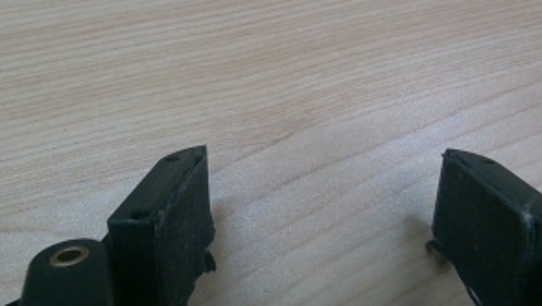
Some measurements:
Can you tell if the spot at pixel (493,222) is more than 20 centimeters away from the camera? no
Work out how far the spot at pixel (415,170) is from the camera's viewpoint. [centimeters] About 11.4 centimeters from the camera.
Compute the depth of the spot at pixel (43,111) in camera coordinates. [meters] Its depth is about 0.128 meters.
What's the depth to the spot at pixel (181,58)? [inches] It's 5.4 inches away.
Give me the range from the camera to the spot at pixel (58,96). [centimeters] Its depth is about 13.1 centimeters.
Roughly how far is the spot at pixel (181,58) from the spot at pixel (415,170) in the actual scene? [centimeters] Roughly 8.5 centimeters.
